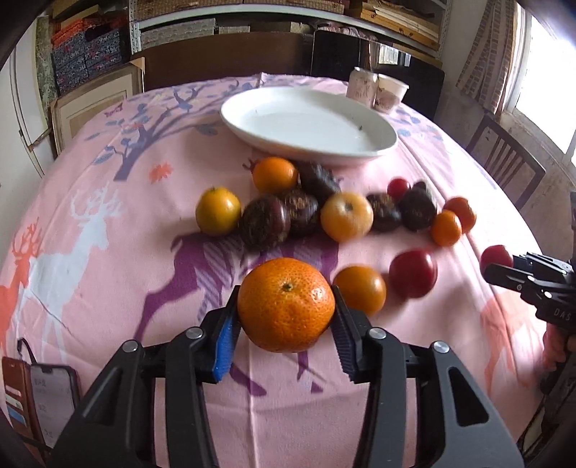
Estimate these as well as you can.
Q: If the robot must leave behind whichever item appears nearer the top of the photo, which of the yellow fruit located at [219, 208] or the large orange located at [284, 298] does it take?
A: The large orange
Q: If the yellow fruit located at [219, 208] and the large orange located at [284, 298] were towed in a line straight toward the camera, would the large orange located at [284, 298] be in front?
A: Yes
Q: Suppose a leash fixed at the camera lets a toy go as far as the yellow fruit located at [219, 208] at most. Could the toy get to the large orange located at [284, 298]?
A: Yes
